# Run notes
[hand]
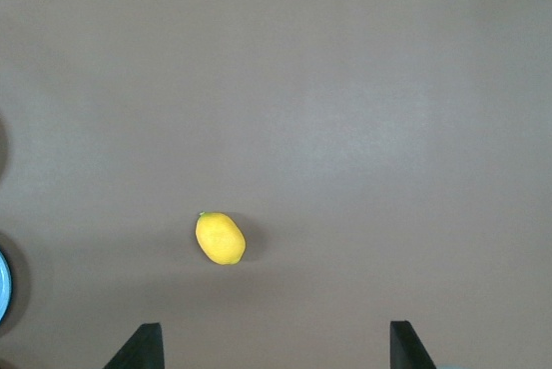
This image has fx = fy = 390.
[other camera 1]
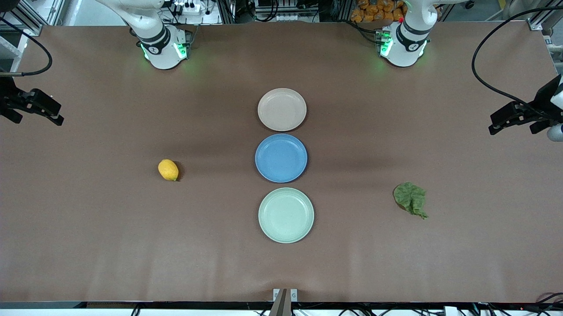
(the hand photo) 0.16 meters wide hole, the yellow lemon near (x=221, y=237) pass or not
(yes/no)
Yes.

